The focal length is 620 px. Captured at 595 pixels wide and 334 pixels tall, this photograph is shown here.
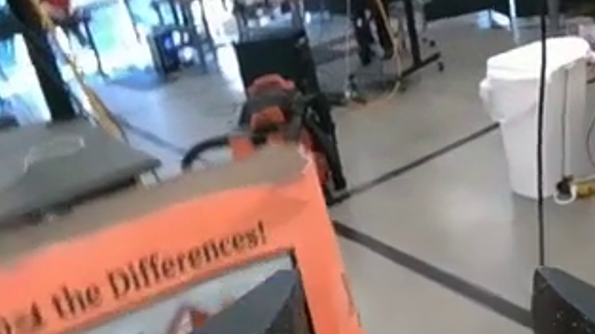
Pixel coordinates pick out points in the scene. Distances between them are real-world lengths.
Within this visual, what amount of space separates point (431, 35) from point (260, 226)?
18.731ft

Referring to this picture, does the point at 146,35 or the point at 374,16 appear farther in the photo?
the point at 146,35

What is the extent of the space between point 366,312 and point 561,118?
1.160 meters

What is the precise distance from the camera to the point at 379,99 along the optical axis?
14.752ft

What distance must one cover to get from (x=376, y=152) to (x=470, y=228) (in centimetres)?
112.7

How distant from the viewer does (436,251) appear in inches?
94.36

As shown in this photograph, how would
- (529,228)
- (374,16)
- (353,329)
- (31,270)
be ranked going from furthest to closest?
(374,16) → (529,228) → (353,329) → (31,270)

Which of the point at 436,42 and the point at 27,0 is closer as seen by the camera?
the point at 27,0

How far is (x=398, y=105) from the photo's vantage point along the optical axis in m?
4.254

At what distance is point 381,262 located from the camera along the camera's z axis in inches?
96.41

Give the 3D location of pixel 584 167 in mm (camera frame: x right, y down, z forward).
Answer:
(1318, 4, 2685)

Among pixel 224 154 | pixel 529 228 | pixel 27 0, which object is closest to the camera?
pixel 27 0

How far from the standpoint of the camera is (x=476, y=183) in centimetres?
288.0

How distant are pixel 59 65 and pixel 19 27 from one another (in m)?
0.100

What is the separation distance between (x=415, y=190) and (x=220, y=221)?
2.723m

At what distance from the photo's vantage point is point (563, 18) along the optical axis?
452.6cm

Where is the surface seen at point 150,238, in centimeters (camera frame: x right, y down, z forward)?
(-6.6, 3.3, 29.2)

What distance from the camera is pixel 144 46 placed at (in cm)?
519.0

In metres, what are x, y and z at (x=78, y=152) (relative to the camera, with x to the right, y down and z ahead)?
(-0.355, -0.022, 1.057)

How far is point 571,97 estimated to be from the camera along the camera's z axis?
2.444m

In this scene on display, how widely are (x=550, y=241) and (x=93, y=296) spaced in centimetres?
224.3

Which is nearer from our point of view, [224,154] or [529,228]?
[529,228]

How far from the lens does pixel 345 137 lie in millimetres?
3907
